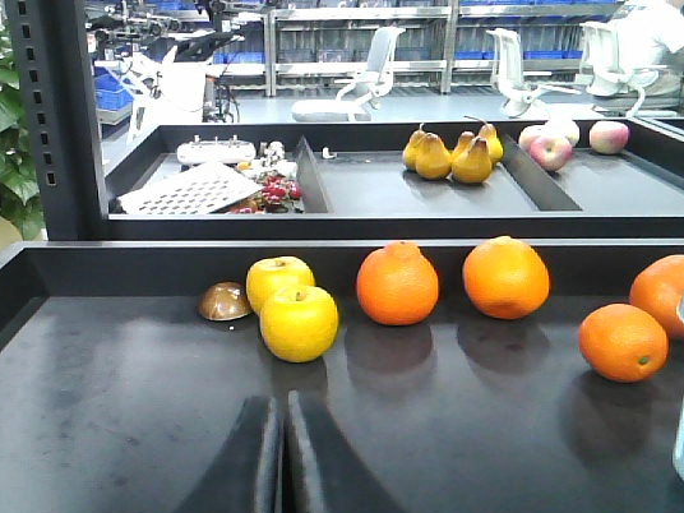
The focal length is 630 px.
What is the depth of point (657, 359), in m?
0.60
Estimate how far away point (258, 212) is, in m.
1.10
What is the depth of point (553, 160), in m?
1.30
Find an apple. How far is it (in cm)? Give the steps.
Position in the image: (606, 134)
Edge pixels: (608, 120), (608, 153)
Span in pixels = 153 - 120 = 33 px
True span ≈ 7.5 cm
Depth = focal length × true span / span in pixels = 630 × 7.5 / 33 = 143.2 cm
